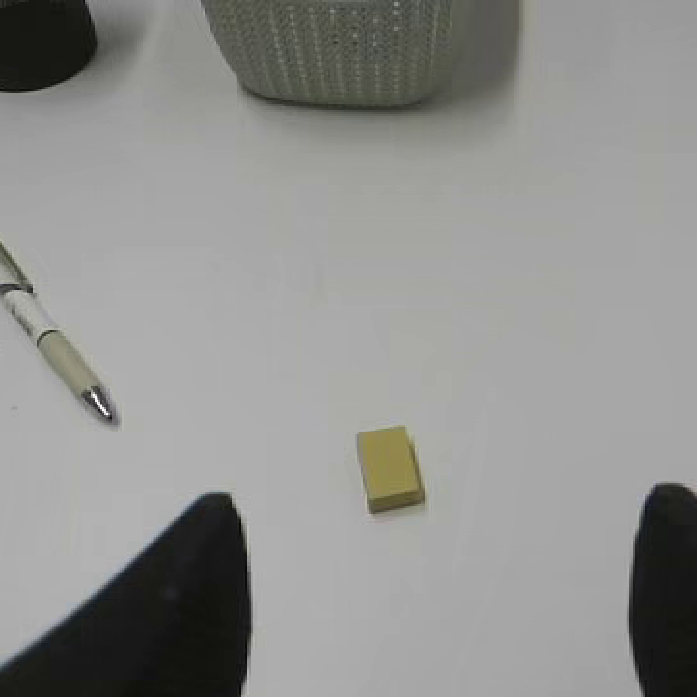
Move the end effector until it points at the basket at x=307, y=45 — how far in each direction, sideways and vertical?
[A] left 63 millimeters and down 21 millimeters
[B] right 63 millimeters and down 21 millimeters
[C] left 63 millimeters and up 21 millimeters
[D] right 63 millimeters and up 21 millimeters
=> C
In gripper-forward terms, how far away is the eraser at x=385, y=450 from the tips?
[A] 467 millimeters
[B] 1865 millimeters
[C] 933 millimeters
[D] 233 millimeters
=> D
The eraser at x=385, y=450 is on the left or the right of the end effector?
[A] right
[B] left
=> B
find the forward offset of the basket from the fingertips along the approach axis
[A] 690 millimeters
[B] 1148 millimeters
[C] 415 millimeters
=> C
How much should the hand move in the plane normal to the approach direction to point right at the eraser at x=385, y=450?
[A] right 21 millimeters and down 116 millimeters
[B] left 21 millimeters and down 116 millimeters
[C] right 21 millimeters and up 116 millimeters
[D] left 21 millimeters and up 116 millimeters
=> B
